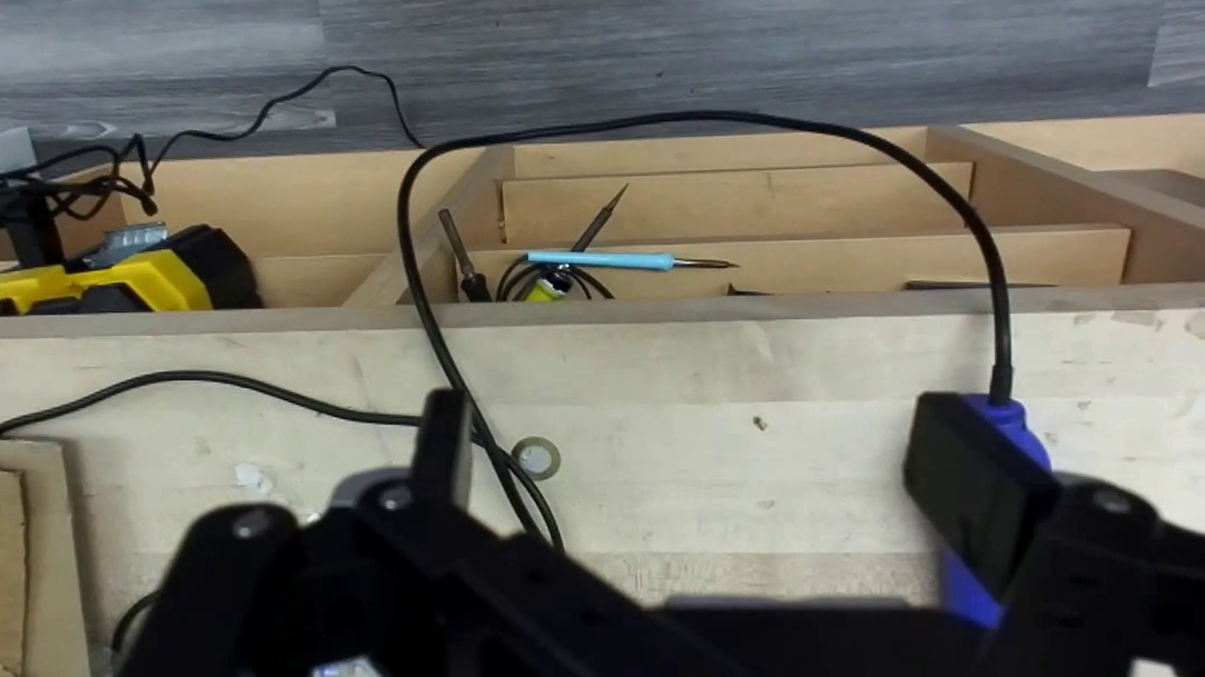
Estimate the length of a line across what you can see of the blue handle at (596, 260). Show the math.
True span ≈ 12.5 cm
Edges: (526, 259), (673, 262)
Apparent span = √((673 - 526)² + (262 - 259)²) = 147 px
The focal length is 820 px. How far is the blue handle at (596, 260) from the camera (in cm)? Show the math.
Depth = focal length × true span / apparent span = 820 × 12.5 / 147 = 69.7 cm
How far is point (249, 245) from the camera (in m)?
1.250
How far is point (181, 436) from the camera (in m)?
0.450
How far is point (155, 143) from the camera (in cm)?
136.0
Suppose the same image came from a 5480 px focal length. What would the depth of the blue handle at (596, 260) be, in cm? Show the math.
Depth = focal length × true span / apparent span = 5480 × 12.5 / 147 = 466.0 cm
